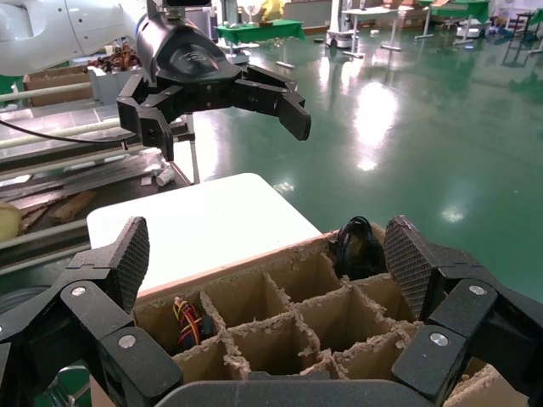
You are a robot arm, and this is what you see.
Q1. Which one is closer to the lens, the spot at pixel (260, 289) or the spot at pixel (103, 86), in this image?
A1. The spot at pixel (260, 289).

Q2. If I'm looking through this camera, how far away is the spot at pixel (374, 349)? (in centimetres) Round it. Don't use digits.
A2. Forty-three centimetres.

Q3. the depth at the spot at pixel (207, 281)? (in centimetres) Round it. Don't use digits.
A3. Forty-eight centimetres.

